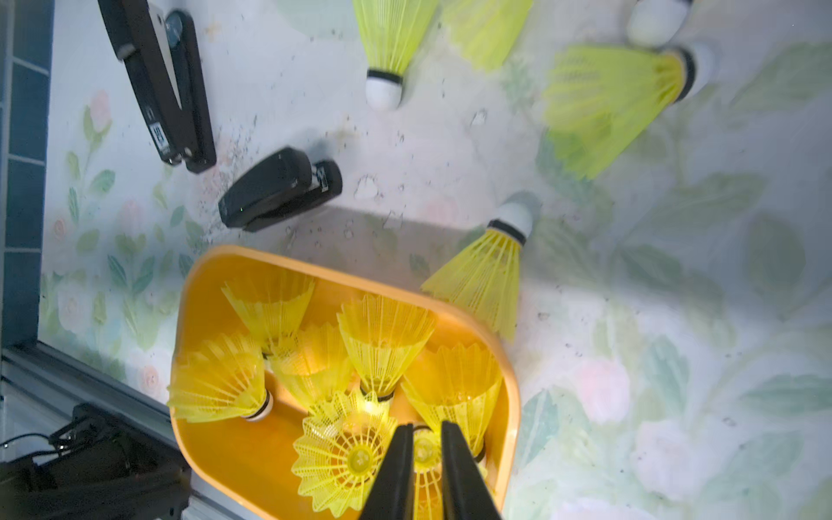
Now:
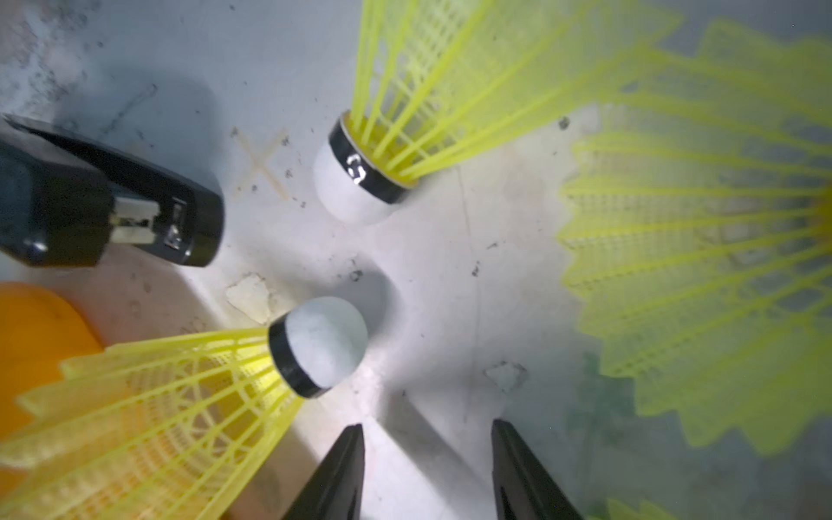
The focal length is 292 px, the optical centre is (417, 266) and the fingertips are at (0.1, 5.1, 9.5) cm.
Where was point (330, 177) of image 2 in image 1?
[374, 87]
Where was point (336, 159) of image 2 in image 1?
[372, 78]
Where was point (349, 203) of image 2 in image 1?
[383, 92]
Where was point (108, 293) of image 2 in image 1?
[302, 250]
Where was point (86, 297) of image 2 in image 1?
[294, 258]
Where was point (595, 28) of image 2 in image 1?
out of view
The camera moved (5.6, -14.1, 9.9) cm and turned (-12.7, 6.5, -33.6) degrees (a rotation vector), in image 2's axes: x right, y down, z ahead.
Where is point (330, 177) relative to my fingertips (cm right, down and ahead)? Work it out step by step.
In image 1: (374, 87)
Lens distortion: small, but non-square pixels can throw off triangulation
Depth ~ 8.0 cm
Right of the camera = (x - centre x) * depth / focal length = (330 - 417) * 8.0 / 292 = -2.4 cm
Down from the camera = (y - centre y) * depth / focal length = (177 - 266) * 8.0 / 292 = -2.4 cm
From the fingertips = (right, down, depth) - fingertips = (-2.4, -2.4, 8.0) - (0.1, 5.1, 9.5) = (-2.5, -7.5, -1.5) cm
Between the fingers? no
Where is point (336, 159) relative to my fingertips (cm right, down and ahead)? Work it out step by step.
In image 1: (372, 78)
Lens distortion: small, but non-square pixels can throw off triangulation
Depth ~ 7.7 cm
Right of the camera = (x - centre x) * depth / focal length = (336 - 417) * 7.7 / 292 = -2.1 cm
Down from the camera = (y - centre y) * depth / focal length = (159 - 266) * 7.7 / 292 = -2.8 cm
From the fingertips = (right, down, depth) - fingertips = (-2.1, -2.8, 7.7) - (0.1, 5.1, 9.5) = (-2.2, -7.9, -1.8) cm
Between the fingers? no
